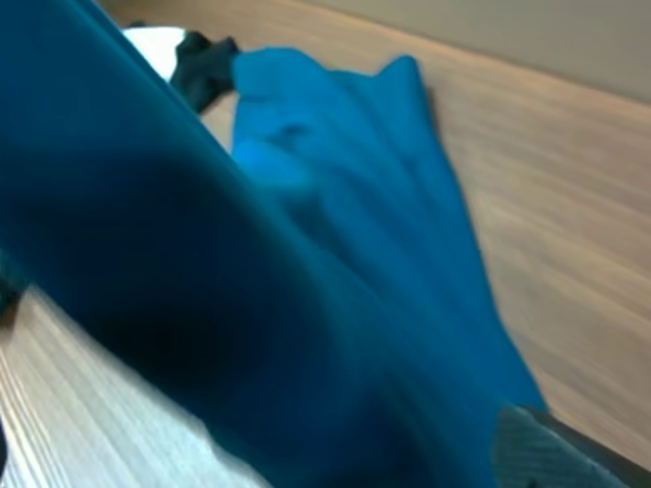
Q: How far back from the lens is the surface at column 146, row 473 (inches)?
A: approx. 14 inches
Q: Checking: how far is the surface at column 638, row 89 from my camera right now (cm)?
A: approx. 44 centimetres
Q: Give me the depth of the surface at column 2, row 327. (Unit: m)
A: approx. 0.47 metres
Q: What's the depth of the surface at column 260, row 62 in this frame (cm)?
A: approx. 55 centimetres
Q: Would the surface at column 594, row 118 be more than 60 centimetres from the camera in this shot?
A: nope
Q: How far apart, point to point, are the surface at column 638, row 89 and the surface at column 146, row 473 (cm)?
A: approx. 46 centimetres
